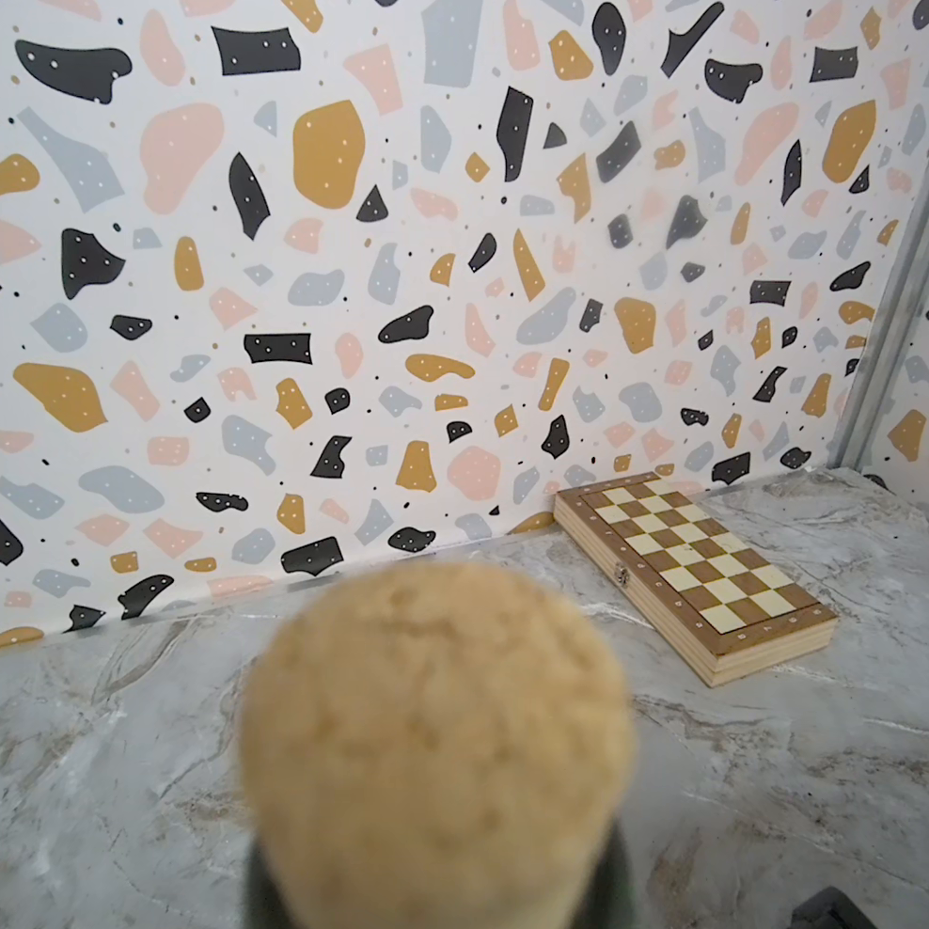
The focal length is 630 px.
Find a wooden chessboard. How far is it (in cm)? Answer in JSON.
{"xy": [740, 618], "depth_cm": 50.3}
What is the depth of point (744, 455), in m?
0.754
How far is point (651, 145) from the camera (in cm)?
53.9
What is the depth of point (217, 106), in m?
0.422
